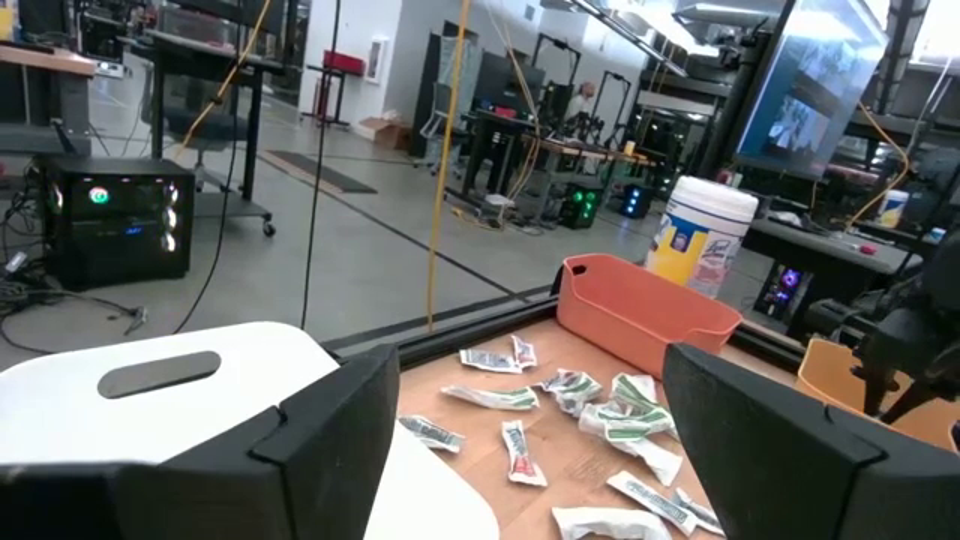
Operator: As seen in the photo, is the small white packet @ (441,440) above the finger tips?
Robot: No.
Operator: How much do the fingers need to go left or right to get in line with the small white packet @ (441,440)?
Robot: Should be 0.041 m left.
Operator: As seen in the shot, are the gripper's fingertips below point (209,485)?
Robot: No.
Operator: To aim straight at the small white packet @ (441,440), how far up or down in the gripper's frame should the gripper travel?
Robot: Moving 0.171 m down aligns it.
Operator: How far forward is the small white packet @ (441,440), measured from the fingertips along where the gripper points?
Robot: Roughly 0.185 m ahead of the tips.
